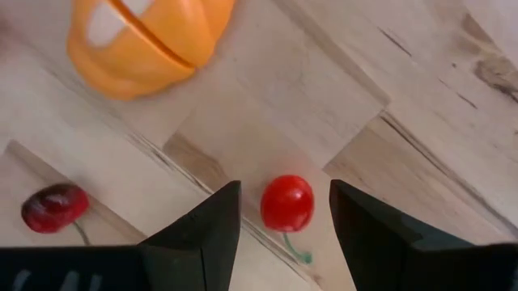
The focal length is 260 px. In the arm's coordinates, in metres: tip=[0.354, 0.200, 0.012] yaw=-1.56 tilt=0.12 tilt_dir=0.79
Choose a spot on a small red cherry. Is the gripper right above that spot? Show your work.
Small red cherry: at (288, 201)
Spot straight below the gripper: (289, 190)
Error right in the image ≈ 0.000 m
Error up in the image ≈ -0.004 m
Image right, in the arm's axes = (cos(yaw), sin(yaw)) = (cos(-1.56), sin(-1.56)) = (0.011, -1.000)
Image up, in the arm's axes = (-sin(yaw), cos(yaw)) = (1.000, 0.011)
Move = error right × image right + error up × image up = 0.000 × (0.011, -1.000) + (-0.004) × (1.000, 0.011) = (-0.004, 0.000) m
Goal = tip + move = (0.354, 0.200) + (-0.004, 0.000) = (0.350, 0.200) m
Length of the move = √((-0.004)² + 0.000²) = 0.004 m
Lined up (within 0.02 m)? 0.004 < 0.02, so yes
